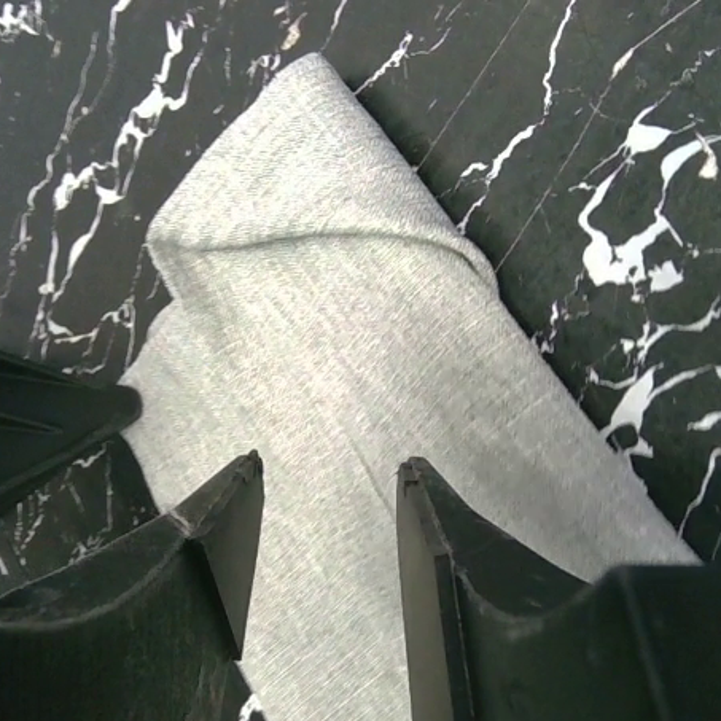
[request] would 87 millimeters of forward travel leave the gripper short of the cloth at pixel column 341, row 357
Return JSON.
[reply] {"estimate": false}
